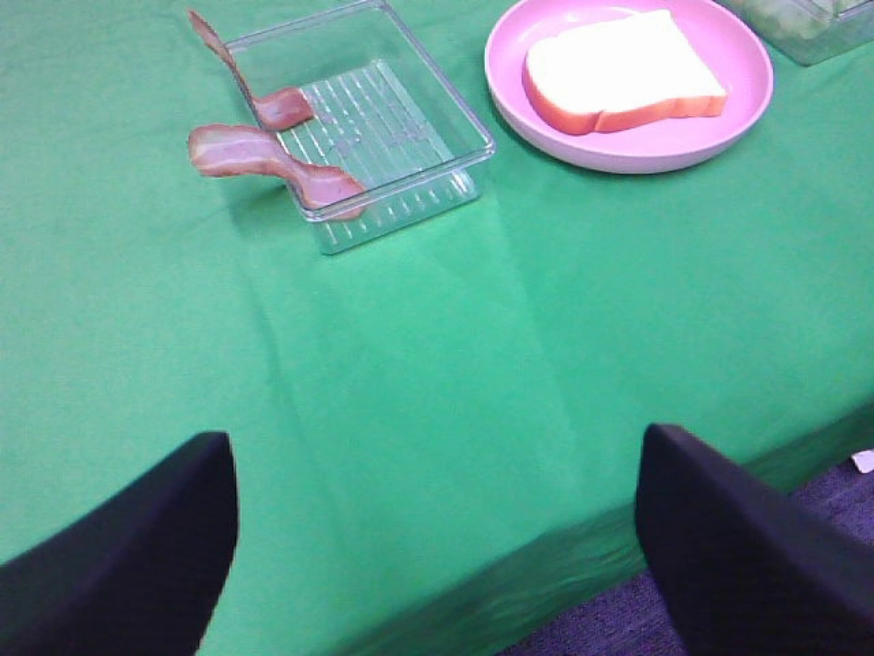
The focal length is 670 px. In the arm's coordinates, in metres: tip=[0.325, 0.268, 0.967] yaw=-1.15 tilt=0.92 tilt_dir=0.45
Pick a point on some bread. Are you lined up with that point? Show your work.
Bread: at (611, 75)
Going straight down, the gripper lands at: (441, 640)
Error right in the image: about 0.126 m
Error up in the image: about 0.369 m
Image right, in the arm's axes = (cos(yaw), sin(yaw)) = (cos(-1.15), sin(-1.15)) = (0.408, -0.913)
Image up, in the arm's axes = (-sin(yaw), cos(yaw)) = (0.913, 0.408)
Move = error right * image right + error up * image up = 0.126 * (0.408, -0.913) + 0.369 * (0.913, 0.408) = (0.388, 0.036) m
Target = tip + move = (0.325, 0.268) + (0.388, 0.036) = (0.713, 0.304) m
Distance to move = sqrt(0.388^2 + 0.036^2) = 0.390 m
Lined up (within 0.02 m)? 0.390 >= 0.02, so no
